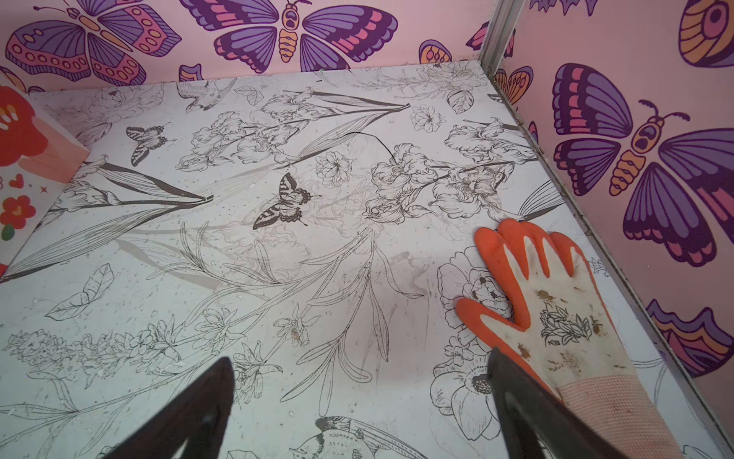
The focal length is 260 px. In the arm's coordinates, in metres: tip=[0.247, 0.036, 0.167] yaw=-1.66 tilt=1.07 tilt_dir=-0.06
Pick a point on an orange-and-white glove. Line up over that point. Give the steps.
Orange-and-white glove: pixel (562, 340)
Going straight down, the gripper lands at: (365, 396)
Error right in the picture ~ 0.179 m
Error up in the picture ~ 0.038 m
Picture right, in the arm's axes = (cos(yaw), sin(yaw)) = (cos(-1.66), sin(-1.66)) = (-0.089, -0.996)
Picture up, in the arm's axes = (-sin(yaw), cos(yaw)) = (0.996, -0.089)
Move = error right * picture right + error up * picture up = 0.179 * (-0.089, -0.996) + 0.038 * (0.996, -0.089) = (0.022, -0.182) m
Goal = tip + move = (0.247, 0.036) + (0.022, -0.182) = (0.269, -0.146) m
Distance to move = sqrt(0.022**2 + (-0.182)**2) = 0.183 m
Already lined up (within 0.02 m)? 0.183 >= 0.02, so no
